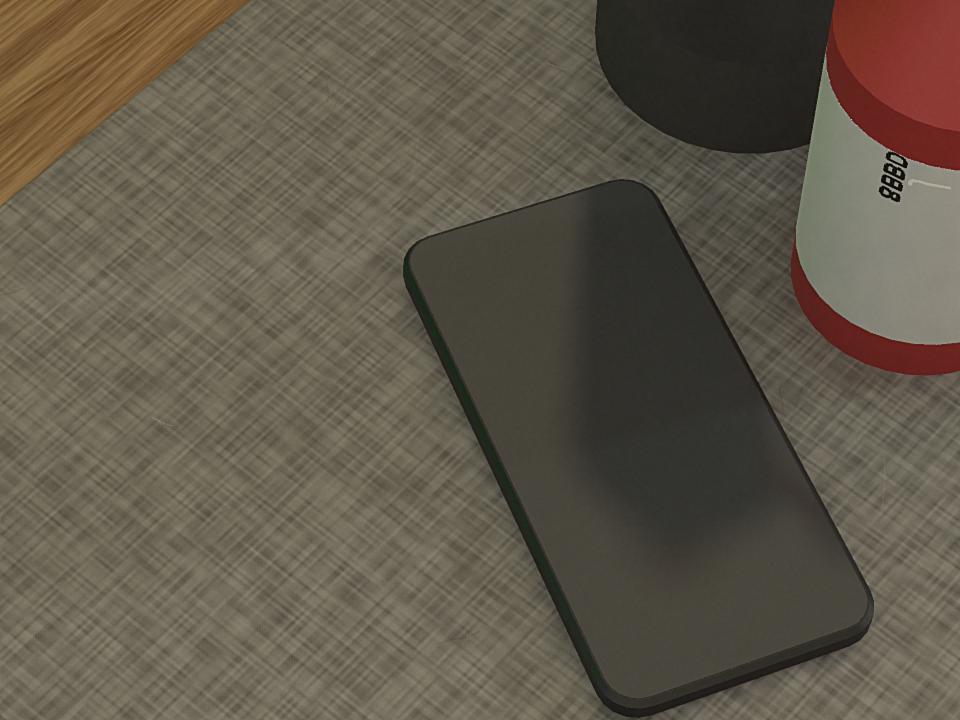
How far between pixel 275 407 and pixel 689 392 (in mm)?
113

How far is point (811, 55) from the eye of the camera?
0.824 meters

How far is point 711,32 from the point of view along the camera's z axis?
81.7 centimetres

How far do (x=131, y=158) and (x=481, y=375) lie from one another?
13.0 centimetres

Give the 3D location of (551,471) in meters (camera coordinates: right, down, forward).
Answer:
(0.019, 0.030, 0.784)

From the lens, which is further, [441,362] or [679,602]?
[441,362]

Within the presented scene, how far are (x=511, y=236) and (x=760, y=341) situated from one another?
76 millimetres

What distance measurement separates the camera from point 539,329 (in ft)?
2.658

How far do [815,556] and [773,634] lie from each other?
27 mm

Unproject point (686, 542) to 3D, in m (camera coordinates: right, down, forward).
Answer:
(0.054, 0.048, 0.772)

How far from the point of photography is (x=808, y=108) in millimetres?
845

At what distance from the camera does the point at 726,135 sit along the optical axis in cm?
85.1

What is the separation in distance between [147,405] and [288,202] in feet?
0.260

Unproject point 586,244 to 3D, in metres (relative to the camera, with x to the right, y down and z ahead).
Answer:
(0.030, -0.033, 0.827)

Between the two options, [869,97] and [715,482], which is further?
[715,482]

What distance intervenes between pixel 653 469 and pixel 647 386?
2.7cm

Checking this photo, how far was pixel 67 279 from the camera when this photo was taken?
2.716 feet

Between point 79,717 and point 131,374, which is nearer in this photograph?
point 79,717

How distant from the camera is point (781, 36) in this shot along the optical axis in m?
0.814

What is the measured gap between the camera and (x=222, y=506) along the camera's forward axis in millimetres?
786

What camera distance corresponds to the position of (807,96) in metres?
0.840
